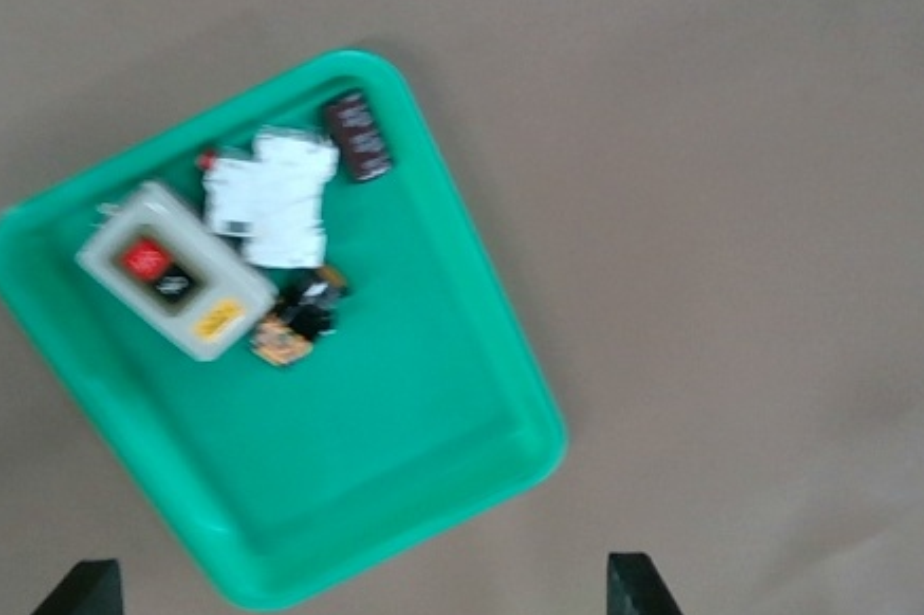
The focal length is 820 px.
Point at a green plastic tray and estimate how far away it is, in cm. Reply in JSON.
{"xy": [299, 474], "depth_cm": 57.7}
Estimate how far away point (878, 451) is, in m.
0.67
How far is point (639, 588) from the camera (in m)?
0.13
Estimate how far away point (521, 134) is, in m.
0.52
